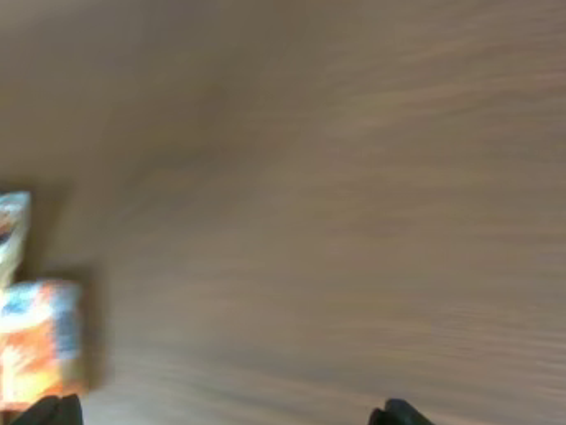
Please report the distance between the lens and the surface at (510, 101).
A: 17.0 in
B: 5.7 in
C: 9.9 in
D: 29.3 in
C: 9.9 in
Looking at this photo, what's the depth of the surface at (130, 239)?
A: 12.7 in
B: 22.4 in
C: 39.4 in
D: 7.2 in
A: 12.7 in
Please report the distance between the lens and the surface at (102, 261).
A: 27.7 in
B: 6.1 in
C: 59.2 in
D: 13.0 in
D: 13.0 in
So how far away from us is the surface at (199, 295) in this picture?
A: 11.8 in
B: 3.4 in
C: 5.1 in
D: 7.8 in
A: 11.8 in
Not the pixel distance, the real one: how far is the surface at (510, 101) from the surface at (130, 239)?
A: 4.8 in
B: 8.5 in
B: 8.5 in
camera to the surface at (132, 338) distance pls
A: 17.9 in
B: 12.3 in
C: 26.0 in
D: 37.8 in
B: 12.3 in
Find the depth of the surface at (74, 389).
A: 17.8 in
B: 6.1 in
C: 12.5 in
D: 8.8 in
C: 12.5 in
